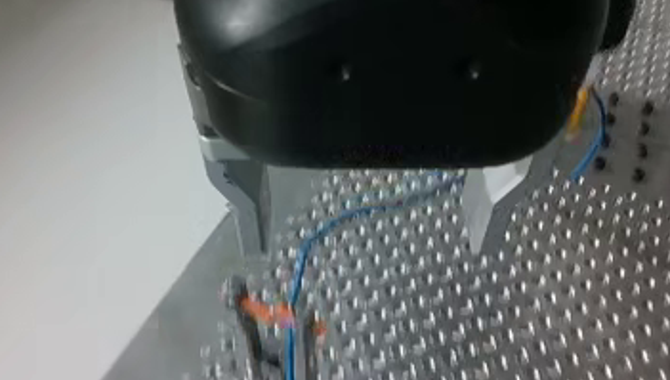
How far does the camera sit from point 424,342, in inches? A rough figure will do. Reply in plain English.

Along the camera's viewing axis, point 424,342 is 15in out.

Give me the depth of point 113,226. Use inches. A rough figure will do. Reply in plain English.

From the lens, point 113,226 is about 18in away.

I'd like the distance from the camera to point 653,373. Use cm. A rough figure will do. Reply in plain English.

From where the picture was taken, point 653,373 is about 36cm away.

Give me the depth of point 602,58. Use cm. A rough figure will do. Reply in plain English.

The range from the camera to point 602,58 is 59cm.

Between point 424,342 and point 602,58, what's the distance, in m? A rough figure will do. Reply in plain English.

The distance of point 424,342 from point 602,58 is about 0.38m.

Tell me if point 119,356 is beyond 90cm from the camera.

No

